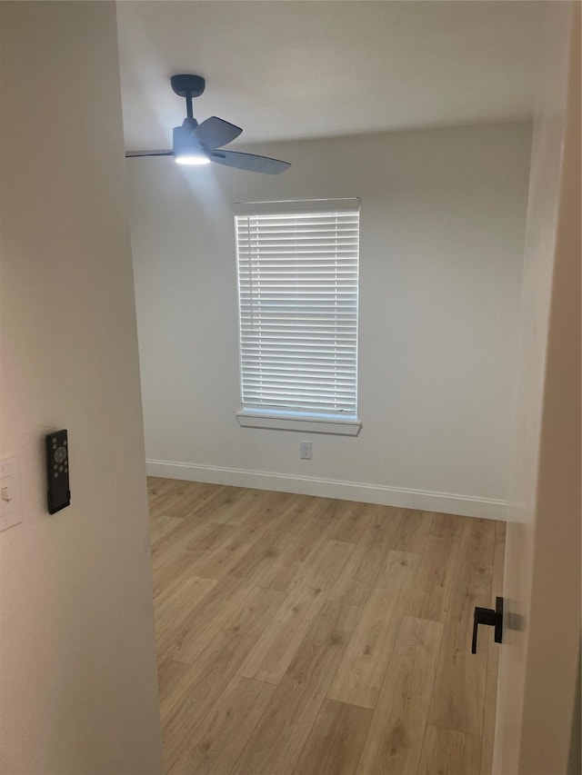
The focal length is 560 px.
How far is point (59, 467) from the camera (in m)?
1.176
